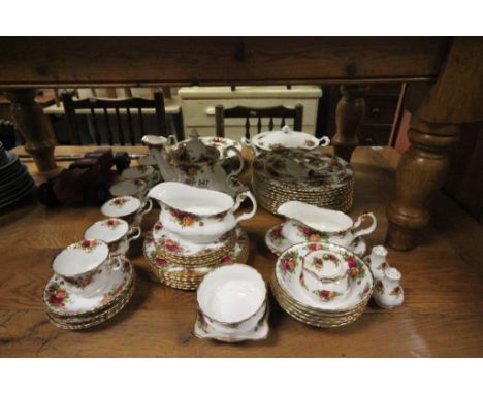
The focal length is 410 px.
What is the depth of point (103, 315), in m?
0.74
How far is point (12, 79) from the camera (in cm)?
69.5
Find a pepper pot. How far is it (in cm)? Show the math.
Position in the image: (389, 290)
Edge pixels: (386, 308), (391, 267)
Size in the image = √((391 − 386)² + (308 − 267)²) = 41 px
Actual size ≈ 7.8 cm
Depth = focal length × actual size ÷ size in the image = 410 × 7.8 ÷ 41 = 78.0 cm
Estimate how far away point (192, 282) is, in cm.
80.2
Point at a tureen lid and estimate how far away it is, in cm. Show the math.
Position in the image: (285, 139)
Edge pixels: (252, 139), (318, 140)
Size in the image = √((318 − 252)² + (140 − 139)²) = 66 px
Actual size ≈ 19.4 cm
Depth = focal length × actual size ÷ size in the image = 410 × 19.4 ÷ 66 = 120.5 cm
